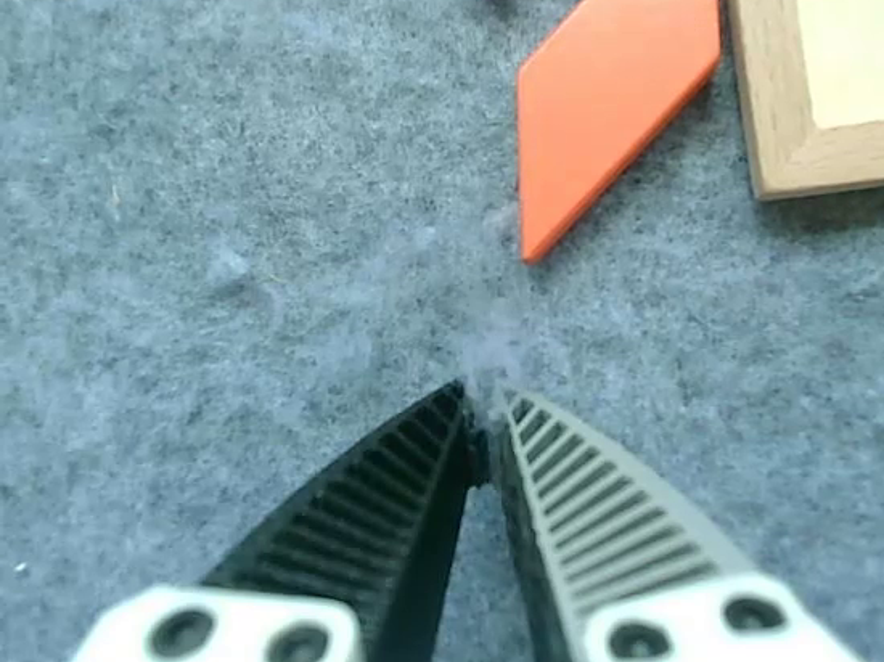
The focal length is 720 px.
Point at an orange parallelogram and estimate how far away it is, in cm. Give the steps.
Location: (617, 68)
Endpoints: (560, 26), (667, 123)
Apparent span = √((667 - 560)² + (123 - 26)²) = 144 px
Physical span ≈ 2.6 cm
Depth = focal length × physical span / apparent span = 720 × 2.6 / 144 = 13.0 cm
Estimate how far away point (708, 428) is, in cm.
13.0
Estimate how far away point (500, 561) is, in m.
0.13
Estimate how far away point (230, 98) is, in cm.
14.6
